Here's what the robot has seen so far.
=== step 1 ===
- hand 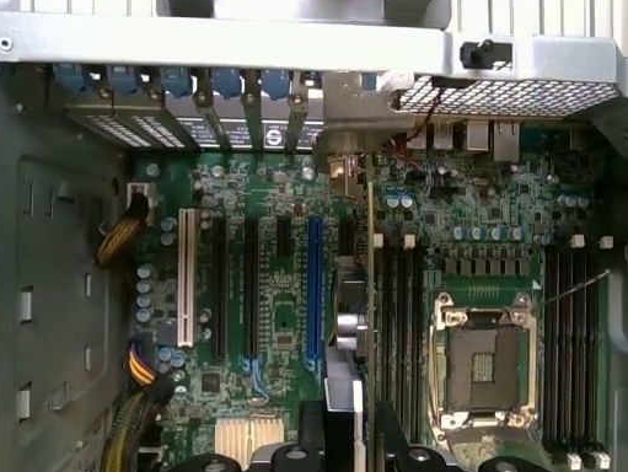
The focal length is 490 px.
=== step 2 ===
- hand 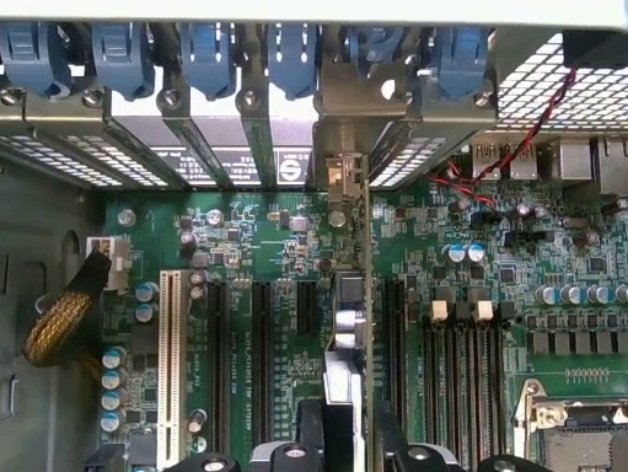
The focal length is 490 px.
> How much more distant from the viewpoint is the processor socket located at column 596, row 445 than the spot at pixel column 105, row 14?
150 mm
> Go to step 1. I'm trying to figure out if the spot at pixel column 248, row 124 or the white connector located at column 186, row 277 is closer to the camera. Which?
the spot at pixel column 248, row 124
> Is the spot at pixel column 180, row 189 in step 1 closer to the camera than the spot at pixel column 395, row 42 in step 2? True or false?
false
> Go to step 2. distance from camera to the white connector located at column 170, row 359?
215 mm
